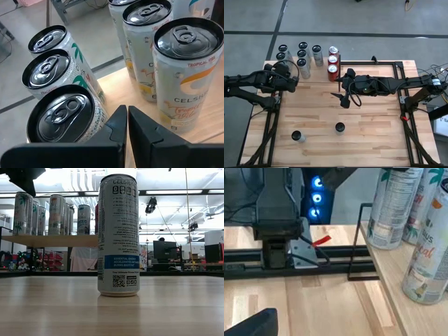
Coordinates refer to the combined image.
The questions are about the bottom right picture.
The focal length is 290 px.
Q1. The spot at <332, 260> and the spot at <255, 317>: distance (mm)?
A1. 550 millimetres

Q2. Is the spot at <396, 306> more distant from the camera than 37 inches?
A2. no

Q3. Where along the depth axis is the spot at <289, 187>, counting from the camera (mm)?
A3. 511 millimetres

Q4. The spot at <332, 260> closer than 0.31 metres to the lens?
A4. no

